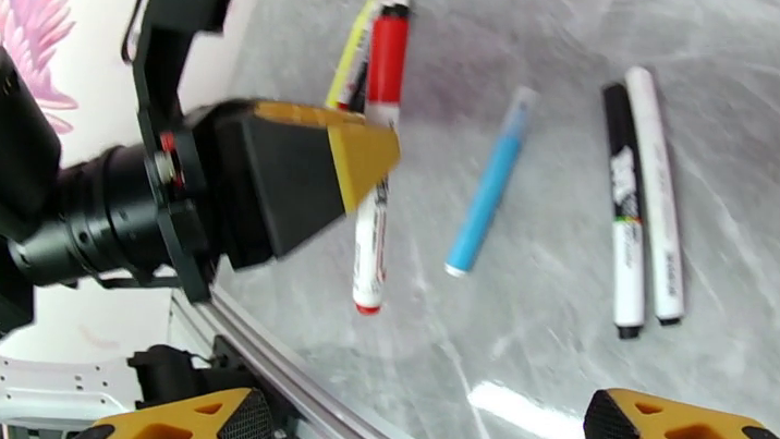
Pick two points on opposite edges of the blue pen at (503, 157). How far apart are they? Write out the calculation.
Physical span ≈ 13.4 cm
Edge pixels: (454, 276), (531, 90)
Apparent span = sqrt((531 - 454)^2 + (276 - 90)^2) = 201 px
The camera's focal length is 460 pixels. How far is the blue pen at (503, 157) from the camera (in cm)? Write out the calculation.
Depth = focal length * physical span / apparent span = 460 * 13.4 / 201 = 30.7 cm
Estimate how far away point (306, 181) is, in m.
0.173
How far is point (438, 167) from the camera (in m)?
0.345
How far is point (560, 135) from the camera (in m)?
0.283
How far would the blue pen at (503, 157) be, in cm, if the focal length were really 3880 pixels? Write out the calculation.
Depth = focal length * physical span / apparent span = 3880 * 13.4 / 201 = 258.7 cm
